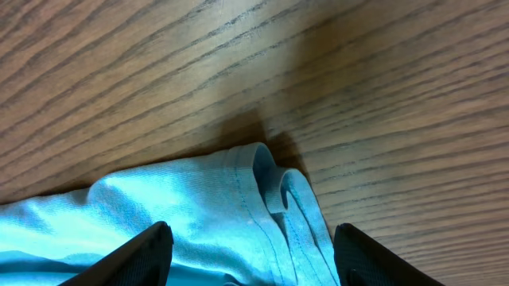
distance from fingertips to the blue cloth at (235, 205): 3.1 cm
